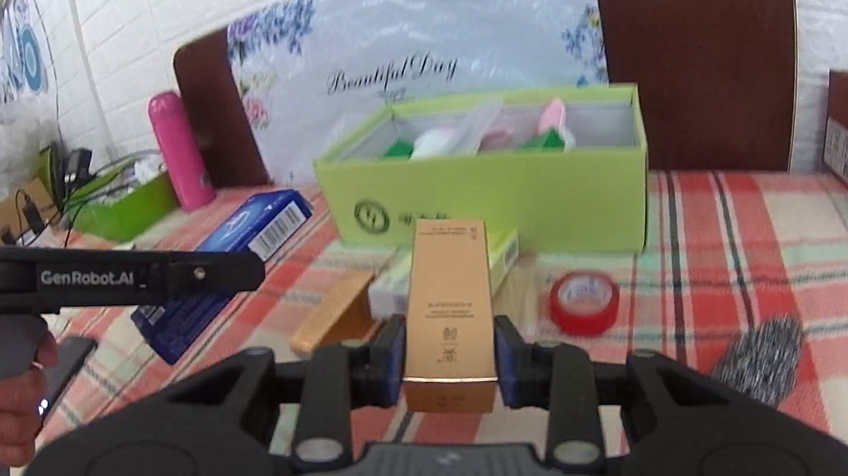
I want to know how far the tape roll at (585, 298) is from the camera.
27.2 centimetres
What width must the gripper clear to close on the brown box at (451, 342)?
2.6 centimetres
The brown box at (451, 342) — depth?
12.7 centimetres
